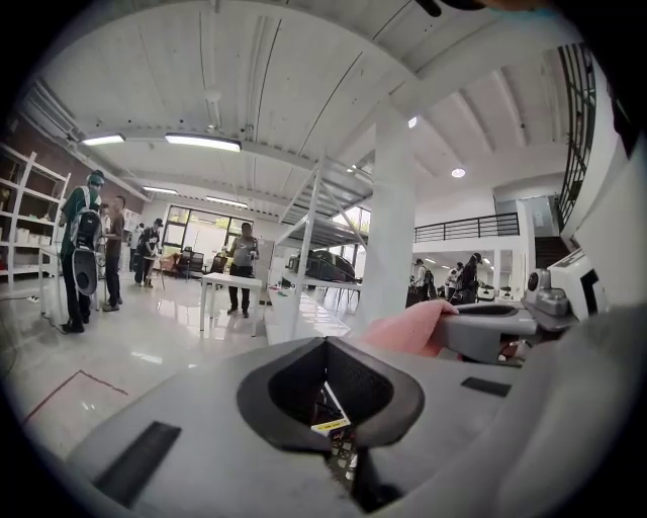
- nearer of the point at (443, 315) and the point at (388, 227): the point at (443, 315)
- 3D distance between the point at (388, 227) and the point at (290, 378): 101 centimeters
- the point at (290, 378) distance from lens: 7 centimeters
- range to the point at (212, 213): 449 centimeters
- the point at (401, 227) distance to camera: 93 centimeters
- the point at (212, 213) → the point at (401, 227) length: 579 centimeters
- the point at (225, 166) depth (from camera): 261 centimeters
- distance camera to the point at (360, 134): 147 centimeters
